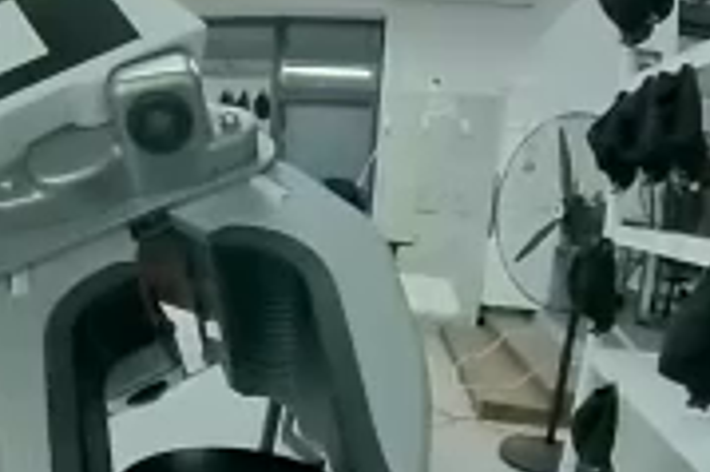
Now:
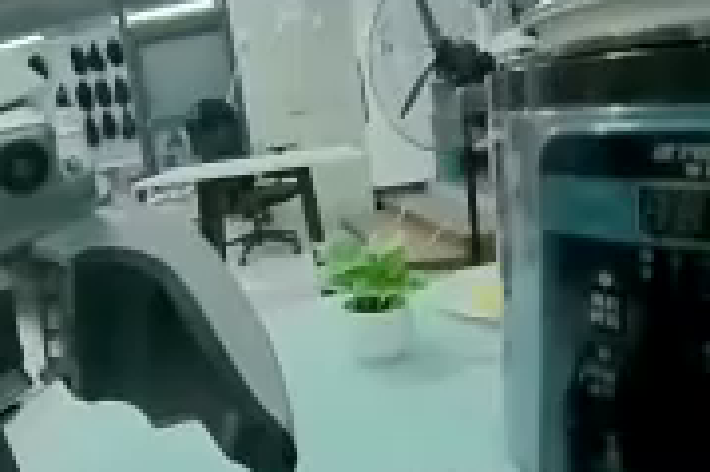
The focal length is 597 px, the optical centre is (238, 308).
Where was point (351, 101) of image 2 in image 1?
[480, 211]
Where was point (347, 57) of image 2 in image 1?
[486, 167]
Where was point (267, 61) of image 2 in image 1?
[406, 153]
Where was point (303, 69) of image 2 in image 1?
[440, 169]
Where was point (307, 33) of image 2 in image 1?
[452, 134]
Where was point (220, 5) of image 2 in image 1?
[375, 83]
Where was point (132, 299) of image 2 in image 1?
moved
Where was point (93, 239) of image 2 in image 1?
moved
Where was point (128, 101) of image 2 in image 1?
hidden
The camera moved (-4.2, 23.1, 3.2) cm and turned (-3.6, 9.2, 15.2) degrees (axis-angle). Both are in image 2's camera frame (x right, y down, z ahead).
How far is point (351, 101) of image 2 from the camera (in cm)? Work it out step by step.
Match in image 1: (480, 211)
Lens distortion: too large to triangulate
Depth ≈ 436.8 cm
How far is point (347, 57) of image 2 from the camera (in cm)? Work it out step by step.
Match in image 1: (486, 167)
Lens distortion: too large to triangulate
Depth ≈ 429.6 cm
